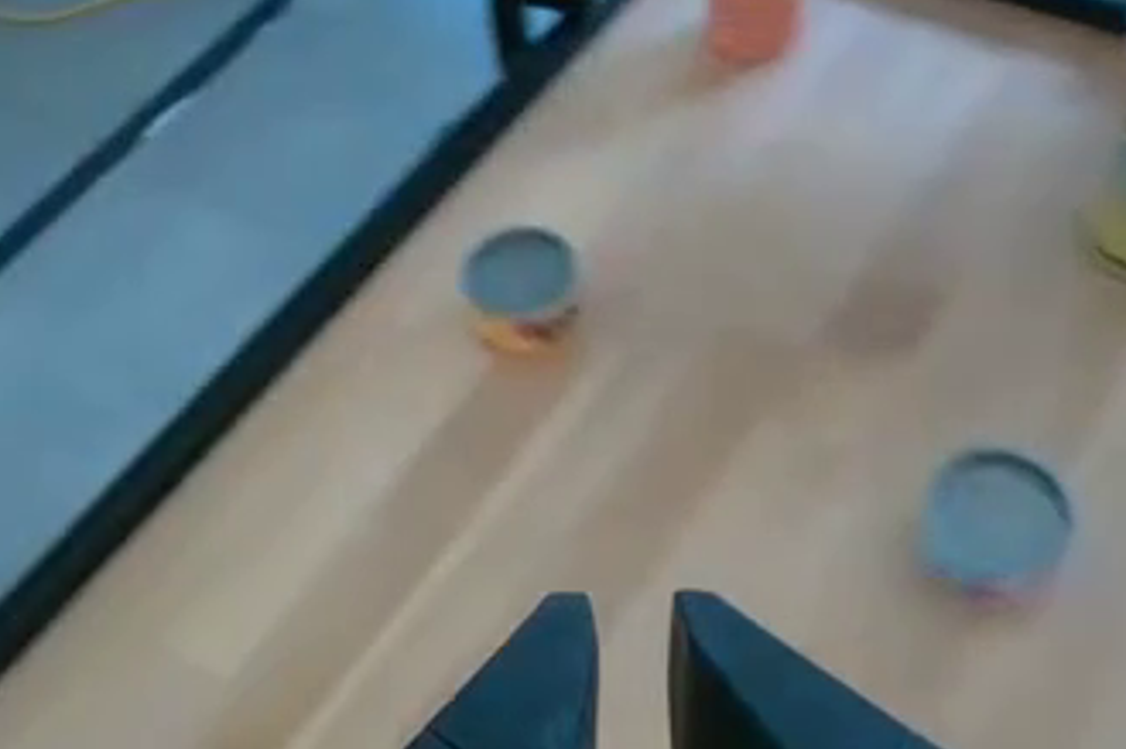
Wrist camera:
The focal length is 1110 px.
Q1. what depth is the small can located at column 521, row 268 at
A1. 606 millimetres

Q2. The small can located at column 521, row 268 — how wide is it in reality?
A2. 61 millimetres

